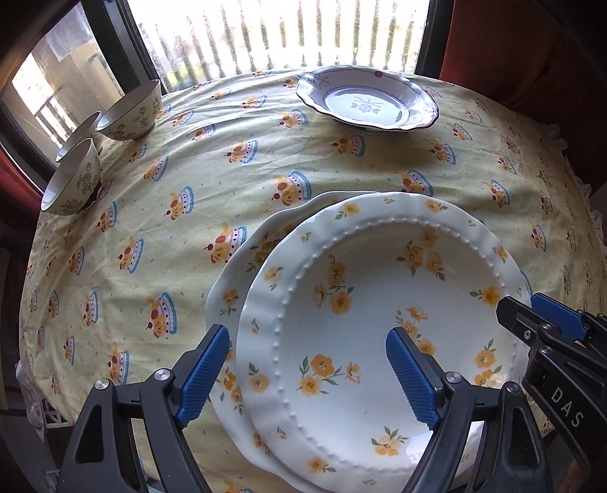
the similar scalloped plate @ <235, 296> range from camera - 6 inches
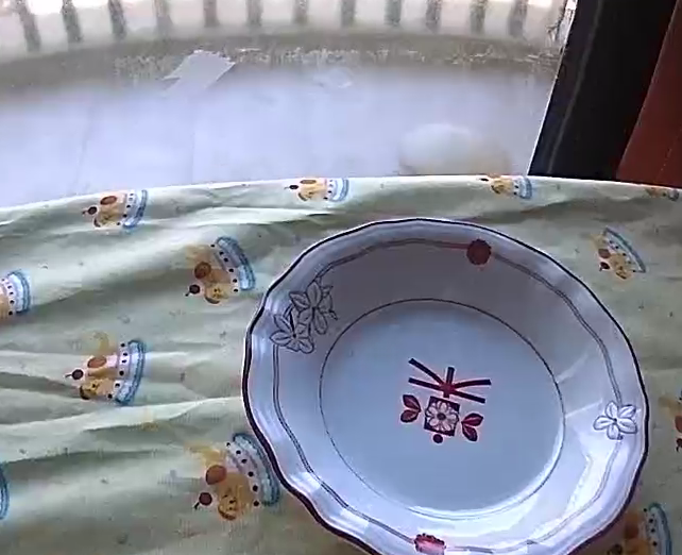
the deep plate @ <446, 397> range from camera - 11 inches
